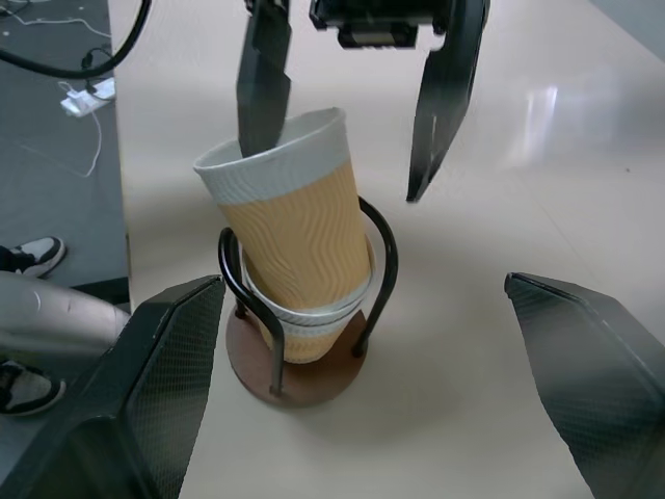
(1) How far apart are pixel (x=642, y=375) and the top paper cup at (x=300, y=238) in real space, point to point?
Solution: 5.3 inches
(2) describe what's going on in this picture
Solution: a tilted paper cup with a tan, wavy-patterned band sits in a dark wire holder with a round brown base, on top of at least one other cup. a black gripper reaches in from the top with one finger at the cup's opening, and two more dark jaws show at the lower left and right. off to the left you can see someone's shoes and a white power strip on the floor.
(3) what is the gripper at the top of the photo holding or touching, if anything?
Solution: looks like a paper cup's rim
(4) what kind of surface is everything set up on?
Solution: it's a smooth, shiny whitish tabletop.
